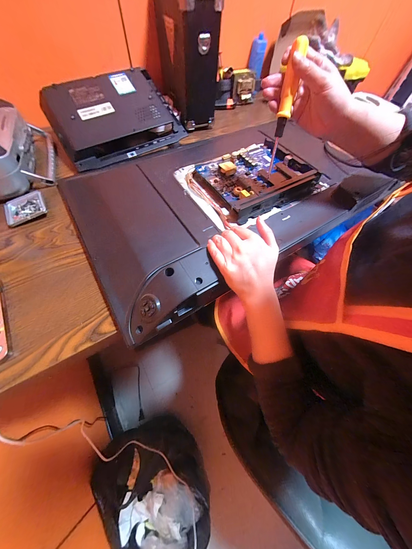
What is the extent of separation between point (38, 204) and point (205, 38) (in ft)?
1.683

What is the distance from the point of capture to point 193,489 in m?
0.509

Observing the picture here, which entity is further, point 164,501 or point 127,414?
point 127,414

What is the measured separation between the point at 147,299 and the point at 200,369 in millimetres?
779

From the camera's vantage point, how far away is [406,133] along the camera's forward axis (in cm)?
28.0

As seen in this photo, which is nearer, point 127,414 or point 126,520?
point 126,520

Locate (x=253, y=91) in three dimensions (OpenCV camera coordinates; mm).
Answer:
(171, -659, 677)

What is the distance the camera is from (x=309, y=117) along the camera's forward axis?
0.290 m

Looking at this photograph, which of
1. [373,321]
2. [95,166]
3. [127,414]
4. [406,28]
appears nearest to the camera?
[373,321]

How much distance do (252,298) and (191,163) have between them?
358 millimetres

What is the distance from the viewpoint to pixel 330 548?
278 mm

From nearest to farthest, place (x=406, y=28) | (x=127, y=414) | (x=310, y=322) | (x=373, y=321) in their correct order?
(x=373, y=321) < (x=310, y=322) < (x=127, y=414) < (x=406, y=28)

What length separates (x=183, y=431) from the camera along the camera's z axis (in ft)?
2.412

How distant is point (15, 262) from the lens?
328mm

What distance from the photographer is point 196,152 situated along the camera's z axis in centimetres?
46.7

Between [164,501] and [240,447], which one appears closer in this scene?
[240,447]

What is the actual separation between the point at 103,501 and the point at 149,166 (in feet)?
2.729

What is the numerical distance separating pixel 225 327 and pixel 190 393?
19.63 inches

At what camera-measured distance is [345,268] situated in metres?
0.205

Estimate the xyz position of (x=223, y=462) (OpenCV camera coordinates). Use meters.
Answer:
(0.069, 0.723, 0.725)

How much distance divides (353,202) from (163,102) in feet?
1.805

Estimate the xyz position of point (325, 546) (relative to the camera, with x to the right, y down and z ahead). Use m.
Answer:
(0.178, 0.405, 0.280)

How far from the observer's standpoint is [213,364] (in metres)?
0.925
